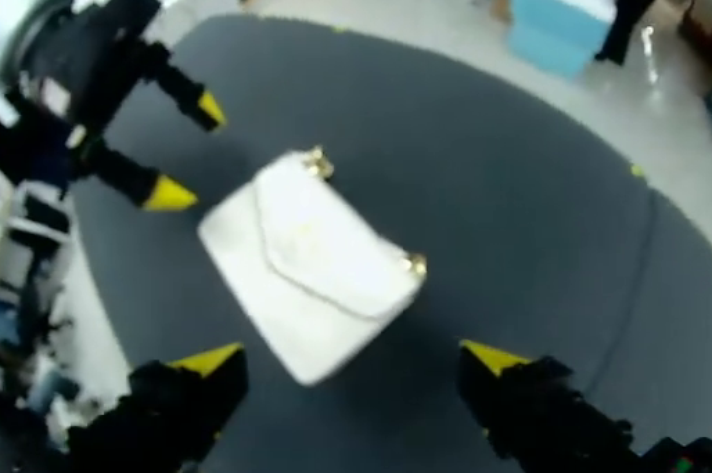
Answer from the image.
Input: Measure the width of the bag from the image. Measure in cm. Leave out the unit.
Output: 13.9
